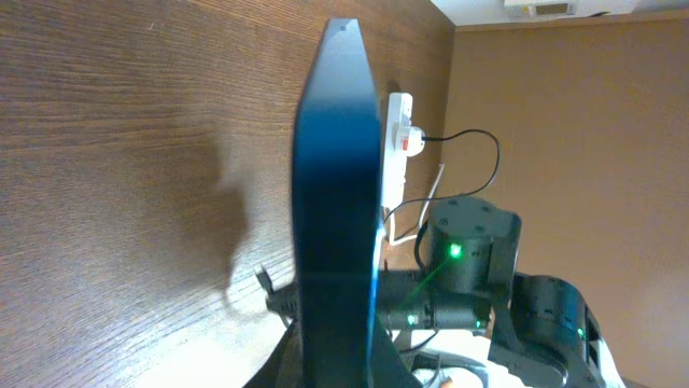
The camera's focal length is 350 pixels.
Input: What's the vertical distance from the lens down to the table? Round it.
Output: roughly 25 centimeters
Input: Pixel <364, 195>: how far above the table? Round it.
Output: roughly 23 centimeters
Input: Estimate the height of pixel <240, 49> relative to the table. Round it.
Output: roughly 0 centimeters
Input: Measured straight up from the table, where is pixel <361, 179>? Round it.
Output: roughly 23 centimeters
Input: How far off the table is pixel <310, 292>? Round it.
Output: roughly 22 centimeters
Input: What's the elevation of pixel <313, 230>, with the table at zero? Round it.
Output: roughly 22 centimeters
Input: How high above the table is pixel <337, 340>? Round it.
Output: roughly 23 centimeters
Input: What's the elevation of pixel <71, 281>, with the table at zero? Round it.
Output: roughly 0 centimeters
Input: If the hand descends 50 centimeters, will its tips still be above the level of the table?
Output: no
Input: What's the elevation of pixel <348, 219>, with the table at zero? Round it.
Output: roughly 23 centimeters
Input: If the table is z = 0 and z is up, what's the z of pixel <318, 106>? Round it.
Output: roughly 22 centimeters
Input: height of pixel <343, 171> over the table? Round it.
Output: roughly 23 centimeters
